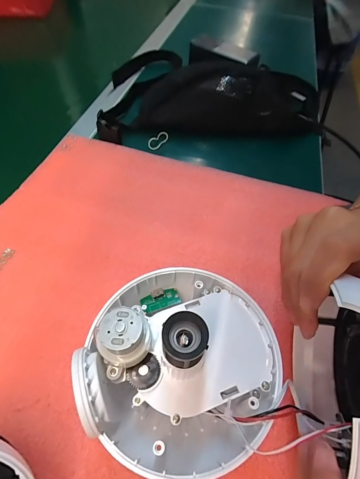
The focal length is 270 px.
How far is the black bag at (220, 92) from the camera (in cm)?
42.7
